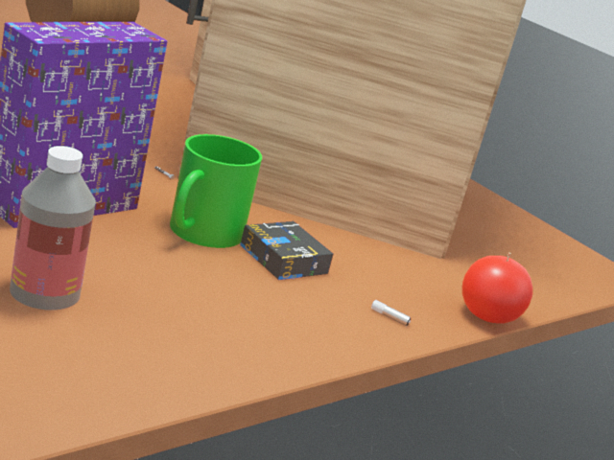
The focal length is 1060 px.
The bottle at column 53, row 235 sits 0.97 m from the camera.
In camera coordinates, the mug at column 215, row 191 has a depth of 1.17 m.
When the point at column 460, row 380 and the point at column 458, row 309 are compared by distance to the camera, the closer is the point at column 458, row 309.
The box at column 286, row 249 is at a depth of 1.18 m.
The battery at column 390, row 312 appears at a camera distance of 1.14 m.
